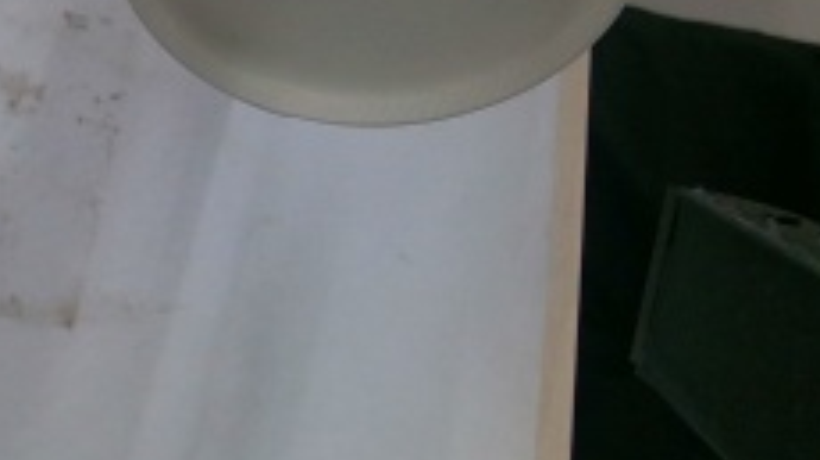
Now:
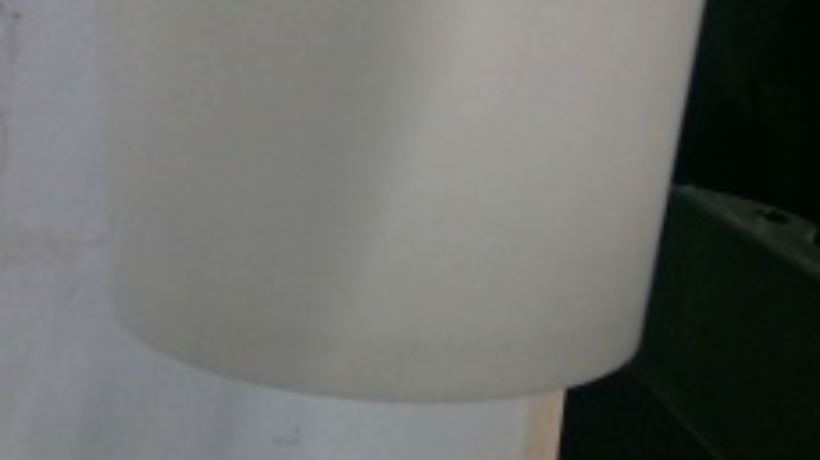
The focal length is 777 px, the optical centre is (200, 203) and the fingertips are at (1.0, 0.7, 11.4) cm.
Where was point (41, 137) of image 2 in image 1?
[125, 222]
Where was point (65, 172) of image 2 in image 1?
[142, 251]
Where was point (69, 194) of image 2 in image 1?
[143, 268]
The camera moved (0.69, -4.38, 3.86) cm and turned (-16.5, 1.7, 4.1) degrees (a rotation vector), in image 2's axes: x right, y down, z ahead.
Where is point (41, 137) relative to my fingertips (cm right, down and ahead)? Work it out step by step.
Match in image 1: (125, 222)
Lens distortion: small
Without the rotation = (125, 222) rotated by (16.5, -1.7, -4.1) degrees = (92, 0)
Disparity in y = 0 - 137 = -137 px
Pixels from centre = 0 - 203 = -203 px
Depth = (focal length * move down - pixels from centre * move ahead) / disparity = (777 * (-4.38) - (-203) * 3.86) / (-137) = (-3403.26 - (-783.58)) / (-137) = -2619.68 / (-137) = 19.1 cm
Right of the camera = (x - centre x) * depth / focal length = (41 - 200) * 19.1 / 777 = -3.9 cm
Down from the camera = (y - centre y) * depth / focal length = (137 - 203) * 19.1 / 777 = -1.6 cm
From the fingertips = (right, down, depth) - fingertips = (-3.9, -1.6, 19.1) - (1.0, 0.7, 11.4) = (-4.9, -2.3, 7.7) cm
Between the fingers? no
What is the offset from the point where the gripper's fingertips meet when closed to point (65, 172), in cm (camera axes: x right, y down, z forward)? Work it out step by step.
Match in image 1: (142, 251)
Lens distortion: small
Without the rotation = (142, 251) rotated by (16.5, -1.7, -4.1) degrees = (112, 29)
Disparity in y = 29 - 172 = -143 px
Pixels from centre = 29 - 203 = -174 px
Depth = (focal length * move down - pixels from centre * move ahead) / disparity = (777 * (-4.38) - (-174) * 3.86) / (-143) = (-3403.26 - (-671.64)) / (-143) = -2731.62 / (-143) = 19.1 cm
Right of the camera = (x - centre x) * depth / focal length = (65 - 200) * 19.1 / 777 = -3.3 cm
Down from the camera = (y - centre y) * depth / focal length = (172 - 203) * 19.1 / 777 = -0.8 cm
From the fingertips = (right, down, depth) - fingertips = (-3.3, -0.8, 19.1) - (1.0, 0.7, 11.4) = (-4.3, -1.5, 7.7) cm
Between the fingers? no
